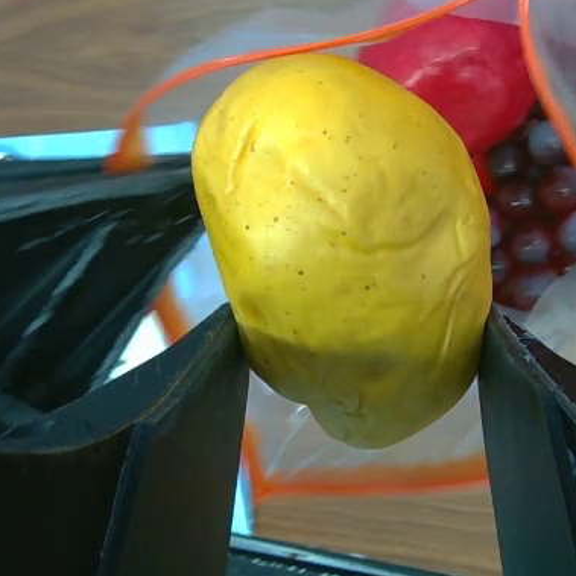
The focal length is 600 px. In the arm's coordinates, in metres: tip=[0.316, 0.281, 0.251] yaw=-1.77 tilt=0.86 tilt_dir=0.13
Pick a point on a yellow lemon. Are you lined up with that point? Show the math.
Yellow lemon: pixel (345, 239)
Going straight down, the gripper lands at: (365, 318)
Gap right in the image: about 0.009 m, after correcting for the viewing angle (in raw pixels, the point is left of the landing spot)
Gap up in the image: about 0.022 m
Image right, in the arm's axes = (cos(yaw), sin(yaw)) = (cos(-1.77), sin(-1.77)) = (-0.198, -0.980)
Image up, in the arm's axes = (-sin(yaw), cos(yaw)) = (0.980, -0.198)
Move = gap right * image right + gap up * image up = 0.009 * (-0.198, -0.980) + 0.022 * (0.980, -0.198) = (0.020, -0.013) m
Target = tip + move = (0.316, 0.281) + (0.020, -0.013) = (0.336, 0.268) m
Distance to move = sqrt(0.020^2 + (-0.013)^2) = 0.024 m
Lined up (within 0.02 m)? 0.024 >= 0.02, so no
